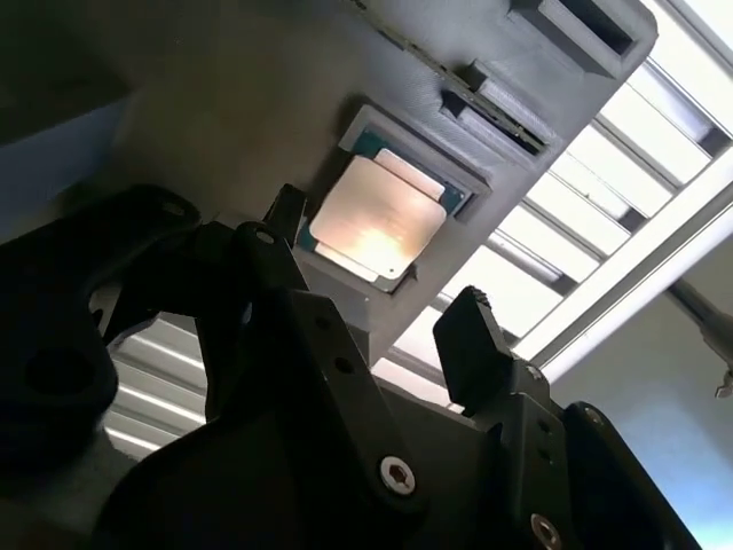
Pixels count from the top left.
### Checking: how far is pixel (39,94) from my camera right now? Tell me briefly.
Approximately 6.3in.

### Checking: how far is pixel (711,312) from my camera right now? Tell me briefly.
Approximately 15.4in.

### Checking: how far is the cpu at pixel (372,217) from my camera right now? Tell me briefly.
Approximately 6.7in.

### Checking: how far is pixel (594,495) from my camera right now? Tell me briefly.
Approximately 3.7in.

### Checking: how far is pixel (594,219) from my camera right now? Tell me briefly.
Approximately 7.7in.

